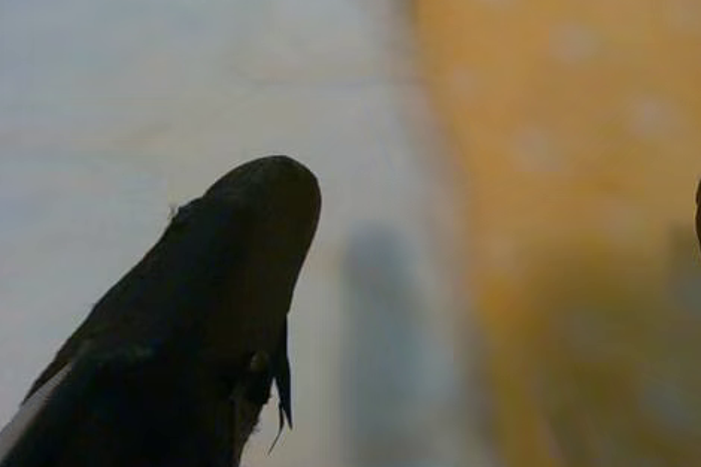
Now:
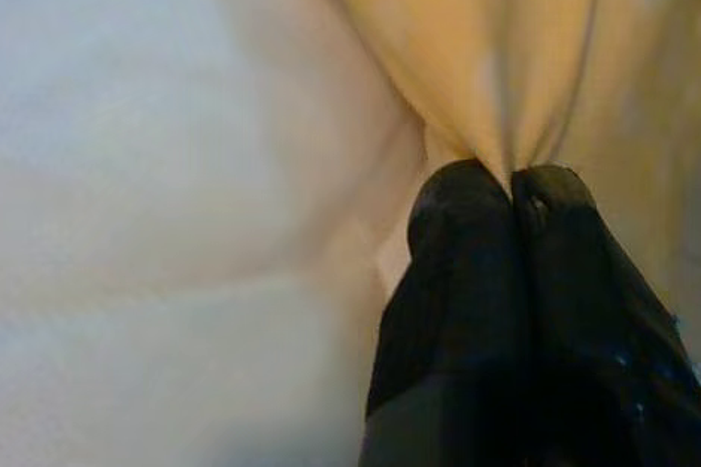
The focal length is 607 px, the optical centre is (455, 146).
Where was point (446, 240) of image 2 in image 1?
on the gripper
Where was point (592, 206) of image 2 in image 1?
on the gripper
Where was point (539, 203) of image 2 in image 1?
on the gripper
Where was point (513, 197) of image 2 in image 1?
on the gripper
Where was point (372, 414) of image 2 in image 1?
on the gripper
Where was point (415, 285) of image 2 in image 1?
on the gripper
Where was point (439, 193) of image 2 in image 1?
on the gripper
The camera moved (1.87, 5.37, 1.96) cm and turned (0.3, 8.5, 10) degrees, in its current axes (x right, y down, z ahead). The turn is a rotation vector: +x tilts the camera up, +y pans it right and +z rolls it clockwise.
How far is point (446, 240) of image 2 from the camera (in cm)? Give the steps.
Match in image 1: it moves with the camera, so can't triangulate
Estimated depth ≈ 7.2 cm
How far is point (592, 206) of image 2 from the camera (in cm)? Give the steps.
Match in image 1: it moves with the camera, so can't triangulate
Estimated depth ≈ 7.9 cm
